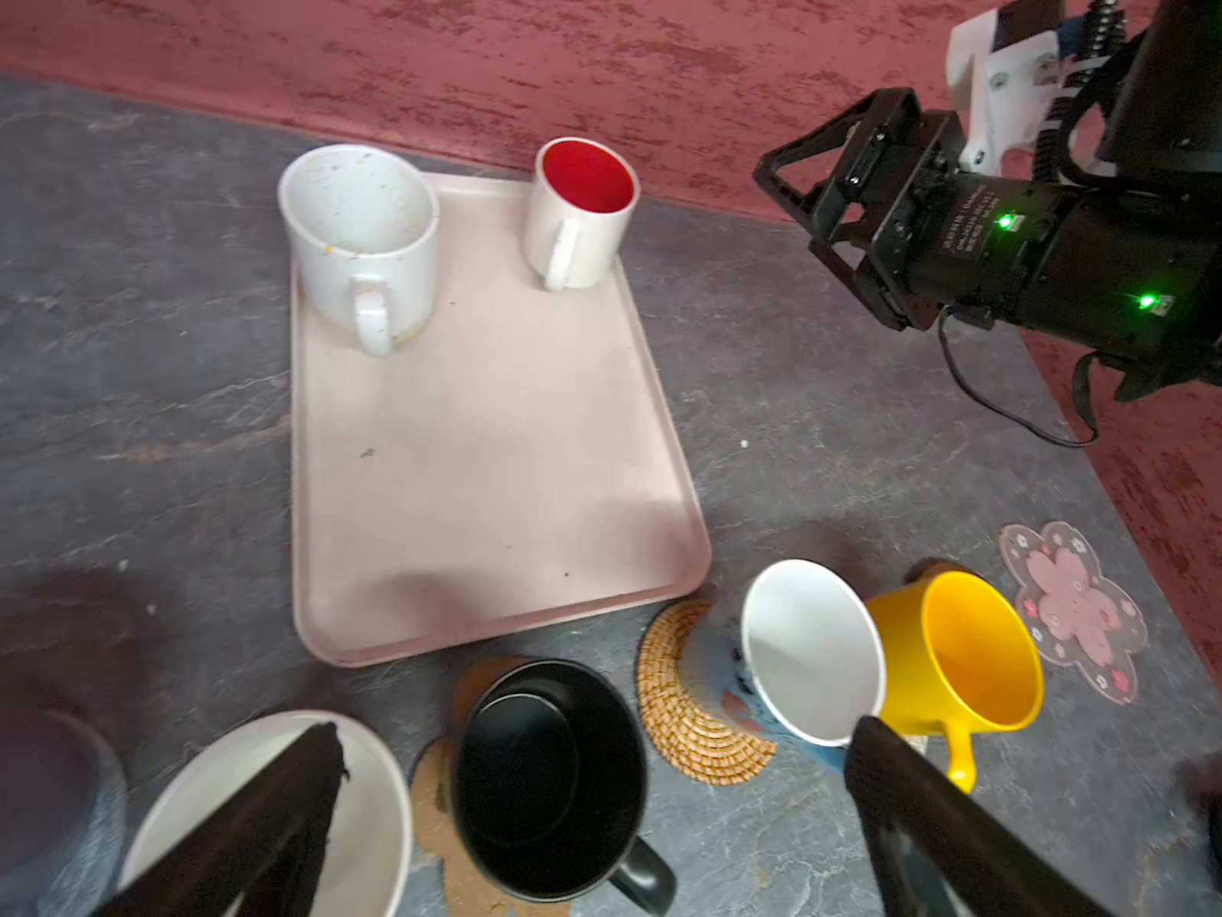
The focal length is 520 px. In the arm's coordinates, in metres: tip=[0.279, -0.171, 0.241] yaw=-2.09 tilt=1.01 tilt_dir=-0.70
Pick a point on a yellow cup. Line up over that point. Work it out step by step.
Yellow cup: at (963, 670)
Where the gripper would land: (475, 765)
Offset right in the picture ≈ 0.294 m
Offset up in the picture ≈ 0.046 m
Picture right, in the arm's axes = (cos(yaw), sin(yaw)) = (cos(-2.09), sin(-2.09)) = (-0.496, -0.868)
Picture up, in the arm's axes = (-sin(yaw), cos(yaw)) = (0.868, -0.496)
Move = offset right · picture right + offset up · picture up = 0.294 · (-0.496, -0.868) + 0.046 · (0.868, -0.496) = (-0.106, -0.278) m
New position = tip + move = (0.279, -0.171) + (-0.106, -0.278) = (0.173, -0.449) m
Distance to move = √((-0.106)² + (-0.278)²) = 0.298 m
Lined up already (within 0.02 m)? 0.298 ≥ 0.02, so no
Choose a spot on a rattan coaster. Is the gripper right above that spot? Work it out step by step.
Rattan coaster: at (719, 756)
Where the gripper would land: (475, 765)
Offset right in the picture ≈ 0.150 m
Offset up in the picture ≈ 0.003 m
Picture right, in the arm's axes = (cos(yaw), sin(yaw)) = (cos(-2.09), sin(-2.09)) = (-0.496, -0.868)
Picture up, in the arm's axes = (-sin(yaw), cos(yaw)) = (0.868, -0.496)
Move = offset right · picture right + offset up · picture up = 0.150 · (-0.496, -0.868) + 0.003 · (0.868, -0.496) = (-0.072, -0.132) m
New position = tip + move = (0.279, -0.171) + (-0.072, -0.132) = (0.207, -0.303) m
Distance to move = √((-0.072)² + (-0.132)²) = 0.150 m
Lined up (within 0.02 m)? 0.150 ≥ 0.02, so no
